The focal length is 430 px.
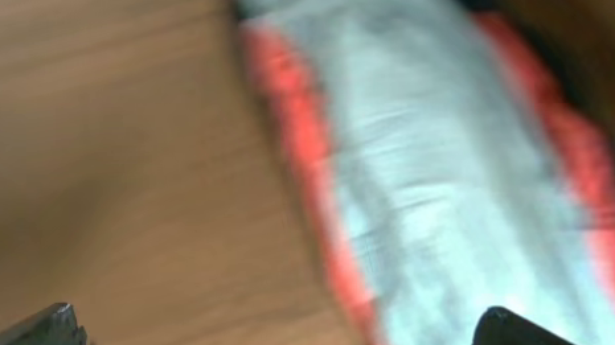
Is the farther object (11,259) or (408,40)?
(408,40)

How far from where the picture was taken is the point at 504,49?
0.420 metres

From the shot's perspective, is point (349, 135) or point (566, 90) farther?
point (566, 90)

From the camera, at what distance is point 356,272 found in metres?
0.333

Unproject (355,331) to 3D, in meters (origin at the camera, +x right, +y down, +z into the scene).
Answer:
(0.036, 0.123, 0.337)

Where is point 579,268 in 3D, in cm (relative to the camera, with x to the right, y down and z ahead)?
(19.5, 6.9, 32.1)

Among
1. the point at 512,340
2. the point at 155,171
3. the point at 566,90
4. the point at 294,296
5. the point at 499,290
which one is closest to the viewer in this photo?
the point at 512,340

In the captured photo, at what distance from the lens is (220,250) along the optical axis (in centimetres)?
35.0

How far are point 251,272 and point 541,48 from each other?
0.352 m

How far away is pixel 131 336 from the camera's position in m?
0.317

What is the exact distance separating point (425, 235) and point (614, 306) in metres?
0.137

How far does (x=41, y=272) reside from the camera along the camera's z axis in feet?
1.077

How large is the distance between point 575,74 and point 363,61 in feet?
0.694

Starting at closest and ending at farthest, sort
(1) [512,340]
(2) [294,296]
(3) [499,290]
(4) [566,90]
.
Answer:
(1) [512,340] → (3) [499,290] → (2) [294,296] → (4) [566,90]

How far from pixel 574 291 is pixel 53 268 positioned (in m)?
0.392

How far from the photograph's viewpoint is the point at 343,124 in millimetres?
353

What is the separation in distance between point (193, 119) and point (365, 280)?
212 millimetres

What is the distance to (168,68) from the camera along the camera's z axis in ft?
1.376

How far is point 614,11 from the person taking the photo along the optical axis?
0.490 meters

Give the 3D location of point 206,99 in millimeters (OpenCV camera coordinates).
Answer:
(-98, -70, 409)

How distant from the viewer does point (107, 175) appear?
368 mm

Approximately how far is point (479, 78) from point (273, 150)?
19.4 cm

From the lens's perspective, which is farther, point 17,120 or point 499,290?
point 17,120
